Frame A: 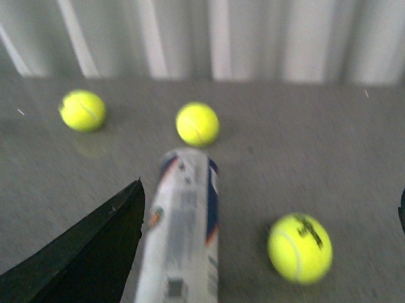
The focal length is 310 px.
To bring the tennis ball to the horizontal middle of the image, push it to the left.
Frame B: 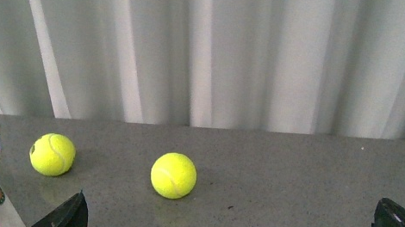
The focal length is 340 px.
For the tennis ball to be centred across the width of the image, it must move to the right.
